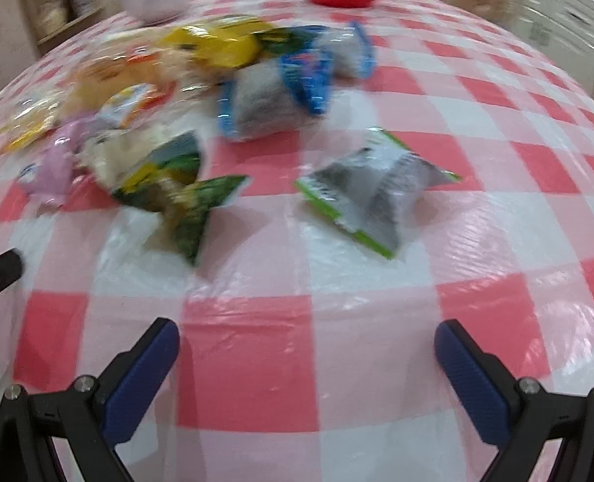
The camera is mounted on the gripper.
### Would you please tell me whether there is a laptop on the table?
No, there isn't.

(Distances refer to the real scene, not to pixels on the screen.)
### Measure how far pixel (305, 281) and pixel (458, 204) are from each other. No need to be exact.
It comes to 4 inches.

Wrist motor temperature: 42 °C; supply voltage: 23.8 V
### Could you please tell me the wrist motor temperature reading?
42 °C

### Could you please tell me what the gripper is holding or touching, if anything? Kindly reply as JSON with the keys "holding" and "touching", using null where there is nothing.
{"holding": null, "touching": null}

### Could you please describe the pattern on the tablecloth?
Red and white checks

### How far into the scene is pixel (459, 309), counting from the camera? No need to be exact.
Somewhere near 5 inches.

